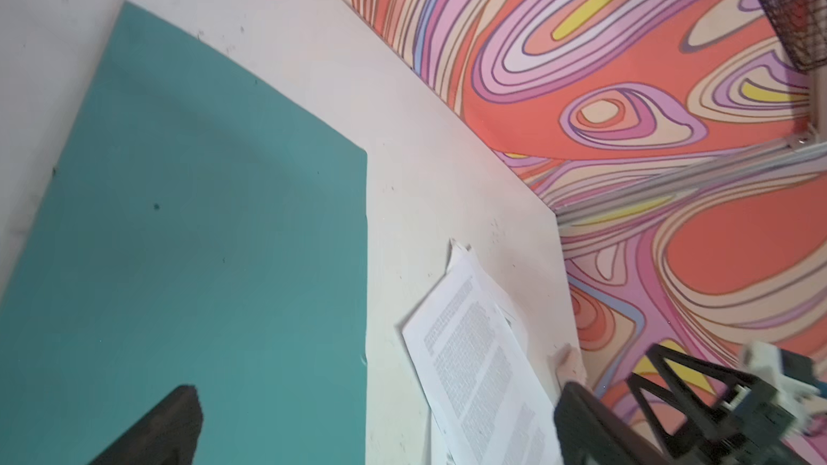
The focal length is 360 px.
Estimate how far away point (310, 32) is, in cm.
41.2
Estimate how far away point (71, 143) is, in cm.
21.7
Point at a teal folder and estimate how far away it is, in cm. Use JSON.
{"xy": [192, 272], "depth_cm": 24.3}
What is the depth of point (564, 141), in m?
0.714
